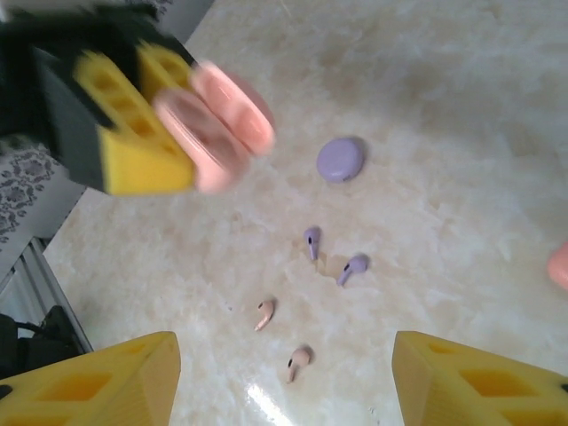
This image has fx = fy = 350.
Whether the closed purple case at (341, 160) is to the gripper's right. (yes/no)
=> yes
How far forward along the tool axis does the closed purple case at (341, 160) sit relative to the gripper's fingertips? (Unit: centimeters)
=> 28.1 centimetres
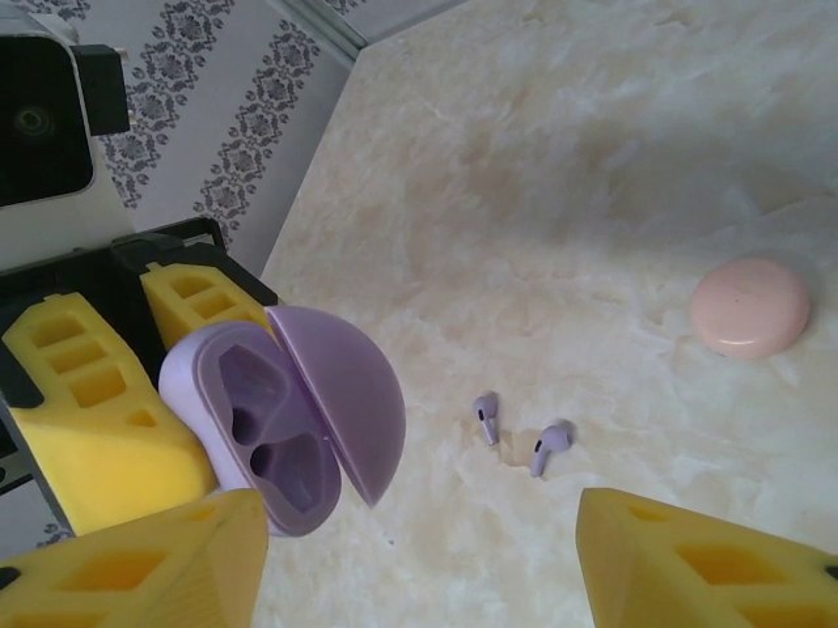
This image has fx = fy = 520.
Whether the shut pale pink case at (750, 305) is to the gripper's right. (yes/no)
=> yes
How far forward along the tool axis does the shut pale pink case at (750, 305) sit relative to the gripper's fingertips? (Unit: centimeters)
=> 14.6 centimetres
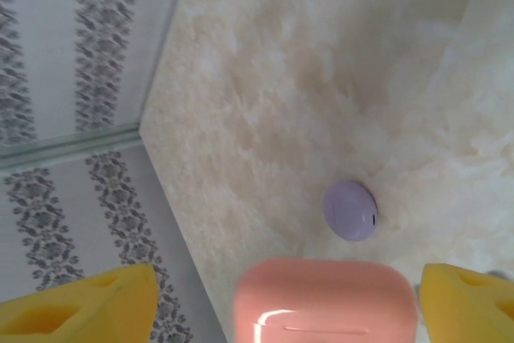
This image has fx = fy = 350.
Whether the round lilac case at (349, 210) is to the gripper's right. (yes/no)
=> yes
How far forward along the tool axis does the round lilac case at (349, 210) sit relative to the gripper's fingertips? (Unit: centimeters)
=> 15.6 centimetres
